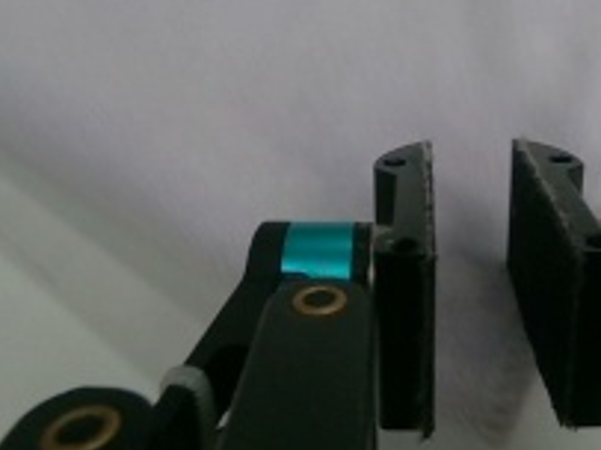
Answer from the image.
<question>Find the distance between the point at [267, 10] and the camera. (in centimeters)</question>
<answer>16.2</answer>
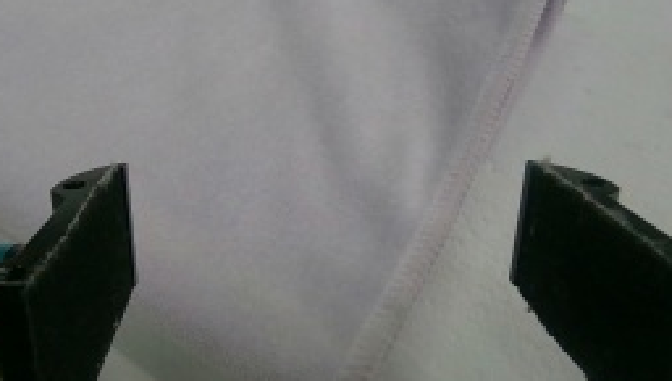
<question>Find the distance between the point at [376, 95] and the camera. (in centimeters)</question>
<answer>19.8</answer>
